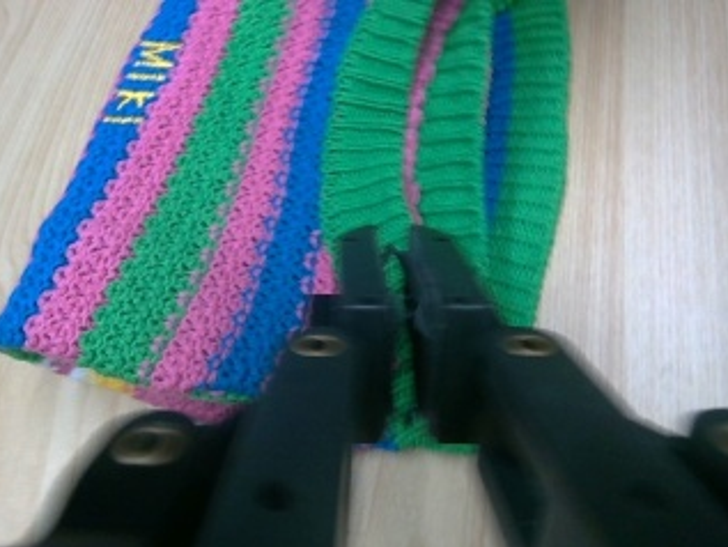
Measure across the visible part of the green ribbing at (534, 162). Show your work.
Real span ≈ 1.6 cm
Endpoints: (507, 160), (567, 165)
Span in pixels = sqrt((567 - 507)^2 + (165 - 160)^2) = 60 px
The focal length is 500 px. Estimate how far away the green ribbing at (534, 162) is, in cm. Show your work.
Distance = focal length * real span / span in pixels = 500 * 1.6 / 60 = 13.3 cm
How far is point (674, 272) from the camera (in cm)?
12.6
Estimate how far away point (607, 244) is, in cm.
13.2
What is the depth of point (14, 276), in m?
0.17
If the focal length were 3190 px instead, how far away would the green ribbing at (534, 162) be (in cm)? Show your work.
Distance = focal length * real span / span in pixels = 3190 * 1.6 / 60 = 85.1 cm
